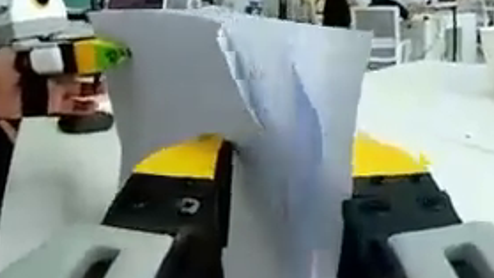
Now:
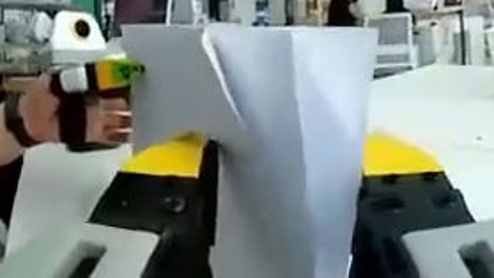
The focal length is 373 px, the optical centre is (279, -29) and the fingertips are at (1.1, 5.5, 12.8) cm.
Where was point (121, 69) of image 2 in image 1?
[107, 54]
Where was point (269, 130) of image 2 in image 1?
[281, 131]
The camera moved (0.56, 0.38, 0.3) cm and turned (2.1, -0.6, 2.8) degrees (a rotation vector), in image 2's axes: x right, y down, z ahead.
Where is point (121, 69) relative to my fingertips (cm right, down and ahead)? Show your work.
Same point in image 1: (107, 54)
Lens distortion: too large to triangulate
Depth by eye: about 28.9 cm
Right of the camera: about -13.4 cm
Down from the camera: about 8.4 cm
Offset = (right, down, depth) - fingertips = (-13.4, 8.4, 28.9) - (1.1, 5.5, 12.8) = (-14.5, 2.9, 16.1) cm
Between the fingers? no
